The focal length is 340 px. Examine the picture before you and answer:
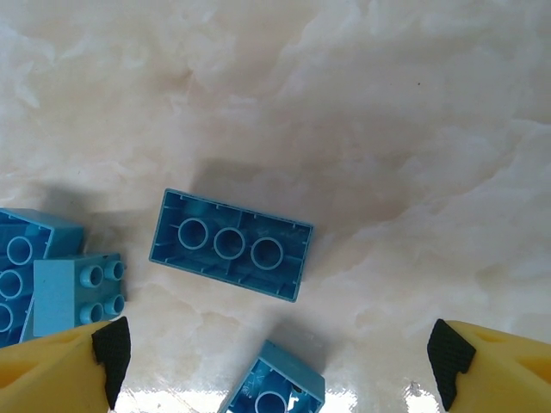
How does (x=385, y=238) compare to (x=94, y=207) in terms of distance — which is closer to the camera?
(x=385, y=238)

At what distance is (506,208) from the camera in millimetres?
143

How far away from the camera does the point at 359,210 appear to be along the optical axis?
15.2 centimetres

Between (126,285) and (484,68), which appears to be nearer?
(484,68)

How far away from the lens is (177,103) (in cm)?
16.6

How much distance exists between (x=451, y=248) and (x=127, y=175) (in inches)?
6.13

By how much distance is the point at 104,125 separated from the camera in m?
0.171

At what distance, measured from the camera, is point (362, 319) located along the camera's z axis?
0.495ft

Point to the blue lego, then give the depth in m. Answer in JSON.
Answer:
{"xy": [231, 245], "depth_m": 0.143}

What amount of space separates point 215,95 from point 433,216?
0.115 meters

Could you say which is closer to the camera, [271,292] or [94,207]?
[271,292]

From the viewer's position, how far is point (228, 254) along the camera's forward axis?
0.459ft

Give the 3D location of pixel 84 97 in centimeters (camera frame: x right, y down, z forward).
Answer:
(-9.8, -5.8, 17.3)

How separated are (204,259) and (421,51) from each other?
13.3cm

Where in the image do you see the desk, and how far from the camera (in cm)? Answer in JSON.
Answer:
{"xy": [414, 129], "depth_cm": 15.0}

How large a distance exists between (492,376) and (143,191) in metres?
0.154

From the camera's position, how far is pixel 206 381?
160mm

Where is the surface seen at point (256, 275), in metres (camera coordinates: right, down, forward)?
(-0.008, 0.028, 0.145)

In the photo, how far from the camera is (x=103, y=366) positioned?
0.083m
